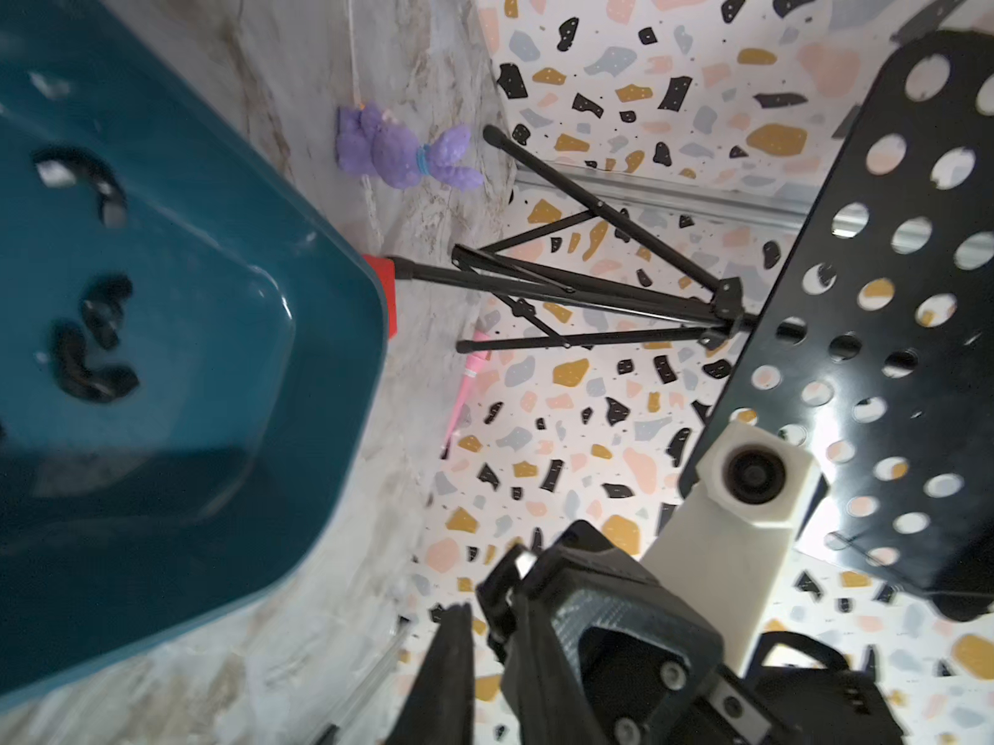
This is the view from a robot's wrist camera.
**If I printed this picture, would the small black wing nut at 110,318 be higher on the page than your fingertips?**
Yes.

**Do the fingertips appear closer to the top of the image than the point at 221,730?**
Yes.

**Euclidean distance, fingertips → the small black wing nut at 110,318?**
It's 18.0 cm.

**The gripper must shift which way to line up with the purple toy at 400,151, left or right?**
Left, as far as I can tell.

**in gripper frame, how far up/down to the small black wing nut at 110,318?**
Go 3.8 cm up.

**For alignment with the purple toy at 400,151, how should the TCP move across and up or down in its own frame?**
Go 5.7 cm left and 9.3 cm up.

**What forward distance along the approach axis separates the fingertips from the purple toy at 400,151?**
Around 21.4 cm to go.

